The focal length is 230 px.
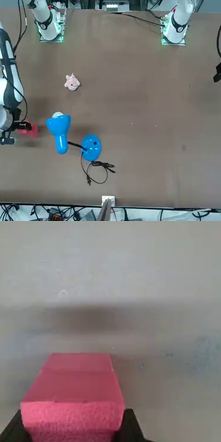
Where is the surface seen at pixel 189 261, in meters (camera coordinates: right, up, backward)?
(0.077, 0.069, -0.238)

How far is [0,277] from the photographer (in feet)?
0.736

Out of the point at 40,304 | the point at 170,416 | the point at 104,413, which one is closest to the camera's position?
the point at 104,413

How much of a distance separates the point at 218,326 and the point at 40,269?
0.194m

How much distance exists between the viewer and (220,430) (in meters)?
0.271

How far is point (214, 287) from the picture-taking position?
9.62 inches

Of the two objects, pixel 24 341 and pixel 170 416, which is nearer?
pixel 24 341

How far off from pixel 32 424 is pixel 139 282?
17.3cm

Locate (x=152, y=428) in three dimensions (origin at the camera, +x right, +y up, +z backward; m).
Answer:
(0.048, -0.113, -0.263)

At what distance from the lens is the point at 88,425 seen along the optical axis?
11.1cm

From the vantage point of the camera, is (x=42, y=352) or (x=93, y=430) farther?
(x=42, y=352)

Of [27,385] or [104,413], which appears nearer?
[104,413]

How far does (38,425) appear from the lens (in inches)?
4.28

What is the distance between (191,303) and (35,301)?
16.0cm

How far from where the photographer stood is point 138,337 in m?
0.246

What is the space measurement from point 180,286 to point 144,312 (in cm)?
4.4

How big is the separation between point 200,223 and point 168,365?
0.145 meters

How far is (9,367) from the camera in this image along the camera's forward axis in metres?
0.238

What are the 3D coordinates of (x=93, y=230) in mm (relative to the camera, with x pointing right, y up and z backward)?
(-17, 98, -226)

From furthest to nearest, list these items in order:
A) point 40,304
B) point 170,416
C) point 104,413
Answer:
point 170,416 > point 40,304 > point 104,413

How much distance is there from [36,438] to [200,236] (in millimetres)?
229

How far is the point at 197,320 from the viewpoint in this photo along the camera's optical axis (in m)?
0.248

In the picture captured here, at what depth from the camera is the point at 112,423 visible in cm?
11.2
